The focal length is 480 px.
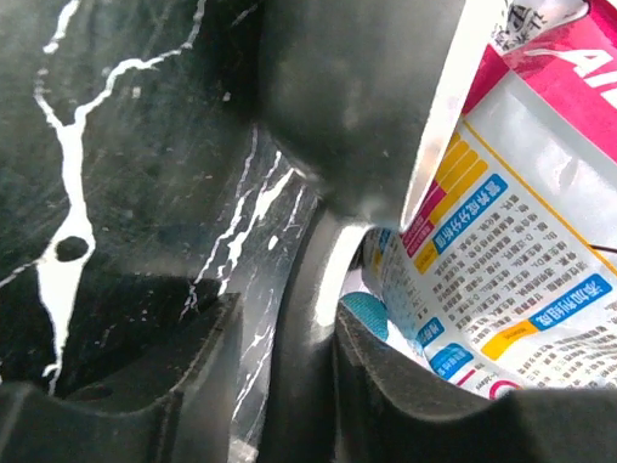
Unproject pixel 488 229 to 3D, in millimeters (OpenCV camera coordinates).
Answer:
(86, -1, 231)

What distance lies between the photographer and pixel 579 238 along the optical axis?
0.669 ft

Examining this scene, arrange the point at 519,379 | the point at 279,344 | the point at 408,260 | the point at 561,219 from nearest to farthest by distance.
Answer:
1. the point at 279,344
2. the point at 561,219
3. the point at 519,379
4. the point at 408,260

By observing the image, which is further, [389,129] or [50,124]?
[389,129]

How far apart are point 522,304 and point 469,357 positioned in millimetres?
50

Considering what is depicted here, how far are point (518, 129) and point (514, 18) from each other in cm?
9.1

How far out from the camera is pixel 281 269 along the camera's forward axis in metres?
0.191

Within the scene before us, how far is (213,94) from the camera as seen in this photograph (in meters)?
0.092

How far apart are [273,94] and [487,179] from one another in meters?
0.166

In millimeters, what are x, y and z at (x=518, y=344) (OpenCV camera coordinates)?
(105, 57, 240)

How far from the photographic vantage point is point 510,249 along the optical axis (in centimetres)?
22.6

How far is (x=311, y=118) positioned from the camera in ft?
0.280

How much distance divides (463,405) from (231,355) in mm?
60

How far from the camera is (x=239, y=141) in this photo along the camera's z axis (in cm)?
11.0

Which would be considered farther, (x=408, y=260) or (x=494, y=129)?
(x=408, y=260)

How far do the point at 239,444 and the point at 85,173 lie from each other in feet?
0.763

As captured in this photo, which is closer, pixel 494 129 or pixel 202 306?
pixel 202 306

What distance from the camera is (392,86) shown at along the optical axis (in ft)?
0.247

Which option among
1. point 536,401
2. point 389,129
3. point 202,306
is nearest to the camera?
point 536,401

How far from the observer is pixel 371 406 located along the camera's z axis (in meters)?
0.065

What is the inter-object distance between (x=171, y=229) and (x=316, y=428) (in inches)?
2.17

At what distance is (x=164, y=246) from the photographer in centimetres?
9.9

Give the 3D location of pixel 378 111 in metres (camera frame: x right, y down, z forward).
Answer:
(0.011, -0.019, 0.079)
